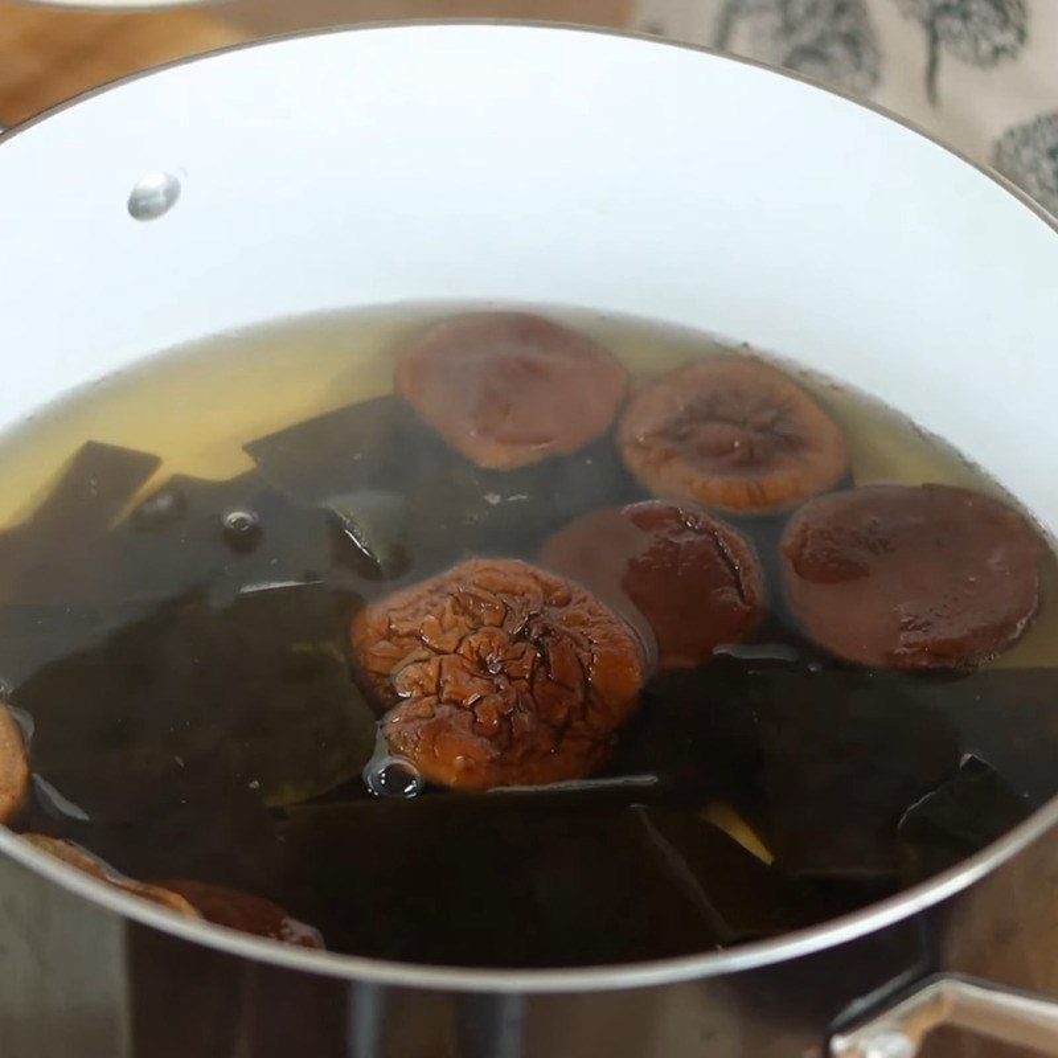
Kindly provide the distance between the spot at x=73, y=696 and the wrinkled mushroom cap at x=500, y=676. Straight line: 7.4 centimetres.
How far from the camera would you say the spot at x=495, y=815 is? It's roughly 35.9 centimetres from the lens.
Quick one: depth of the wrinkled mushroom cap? That's 37.8 centimetres.
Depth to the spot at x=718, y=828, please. 35.9 centimetres, roughly.
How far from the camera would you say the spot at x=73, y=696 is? Roughly 37.8 centimetres from the viewpoint.
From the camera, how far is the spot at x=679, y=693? Roughly 38.6 centimetres from the viewpoint.
